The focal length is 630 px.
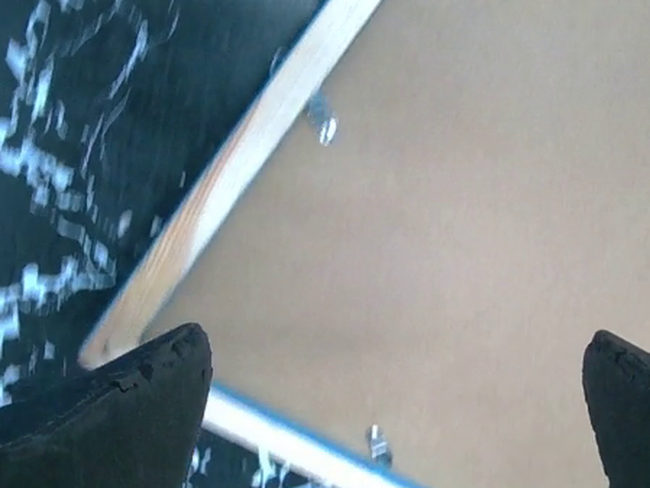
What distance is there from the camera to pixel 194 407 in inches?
5.67

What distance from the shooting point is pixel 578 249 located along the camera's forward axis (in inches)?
10.69

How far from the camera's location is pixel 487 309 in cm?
27.6

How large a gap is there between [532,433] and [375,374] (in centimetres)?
9.0

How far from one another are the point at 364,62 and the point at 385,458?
182 millimetres

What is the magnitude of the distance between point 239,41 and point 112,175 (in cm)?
7.1

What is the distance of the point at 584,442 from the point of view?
1.004 feet

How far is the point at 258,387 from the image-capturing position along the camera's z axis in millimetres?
279

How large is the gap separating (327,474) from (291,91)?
0.176 meters

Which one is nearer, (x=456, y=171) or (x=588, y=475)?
(x=456, y=171)

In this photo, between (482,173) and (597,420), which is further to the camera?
(482,173)

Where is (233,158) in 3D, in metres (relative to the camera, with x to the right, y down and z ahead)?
(-0.033, -0.032, 0.240)

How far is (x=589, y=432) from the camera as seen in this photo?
0.304 meters

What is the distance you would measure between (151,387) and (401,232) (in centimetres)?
16.0

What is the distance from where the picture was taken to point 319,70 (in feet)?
0.779

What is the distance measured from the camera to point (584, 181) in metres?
0.261

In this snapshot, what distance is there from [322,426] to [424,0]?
0.613 ft

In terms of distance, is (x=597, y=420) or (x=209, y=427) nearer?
(x=597, y=420)

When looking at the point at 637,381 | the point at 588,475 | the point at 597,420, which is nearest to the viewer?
the point at 637,381

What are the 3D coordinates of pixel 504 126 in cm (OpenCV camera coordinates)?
(7.4, -4.8, 25.1)

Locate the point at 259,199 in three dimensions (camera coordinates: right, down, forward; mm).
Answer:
(-25, -17, 253)

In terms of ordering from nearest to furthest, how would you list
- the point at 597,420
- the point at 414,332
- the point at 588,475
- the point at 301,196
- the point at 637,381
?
the point at 637,381 → the point at 597,420 → the point at 301,196 → the point at 414,332 → the point at 588,475

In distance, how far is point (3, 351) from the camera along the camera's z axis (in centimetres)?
27.3
